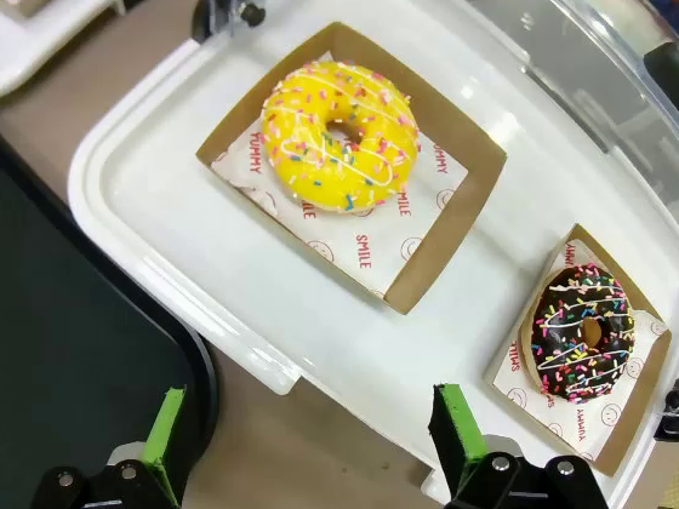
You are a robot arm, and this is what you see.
In three-dimensional space, how far apart are pixel x=609, y=430 and the yellow donut near x=340, y=138? In m, please.
approx. 0.285 m
What's the camera's distance to the dark sprinkled donut near x=583, y=335? In m, please.
approx. 0.249 m
From pixel x=70, y=412, how far is the dark sprinkled donut near x=583, y=335? In m, please.
approx. 0.318 m
Calculate the distance from pixel x=515, y=330 to pixel x=129, y=381. In m, please.
approx. 0.234 m
What's the depth to the yellow donut near x=340, y=138? In m, please.
approx. 0.249 m
Estimate the real-world distance between pixel x=330, y=361 and pixel x=43, y=472. In m, please.
approx. 0.193 m
pixel x=515, y=330 or pixel x=70, y=412 nearer to camera
pixel x=70, y=412
What's the depth to pixel x=43, y=472? In m, please.
approx. 0.198 m
